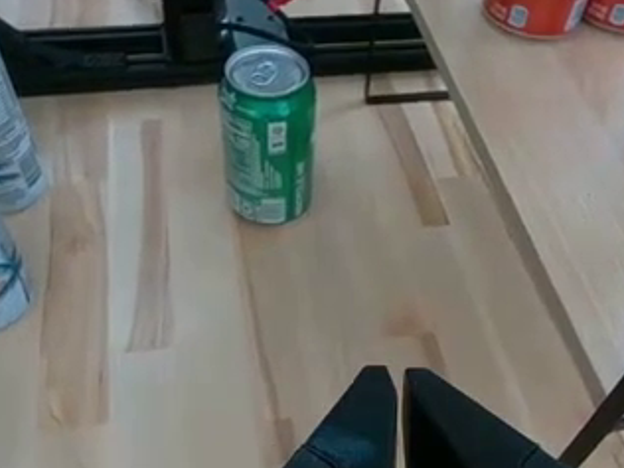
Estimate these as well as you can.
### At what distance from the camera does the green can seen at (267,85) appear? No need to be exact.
It's 41 centimetres away.

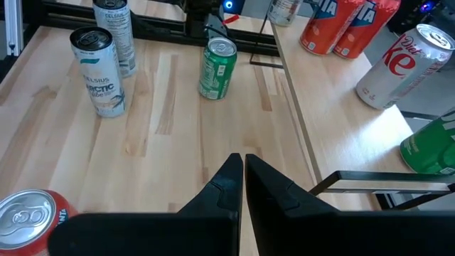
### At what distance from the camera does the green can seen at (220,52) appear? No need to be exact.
It's 42 centimetres away.

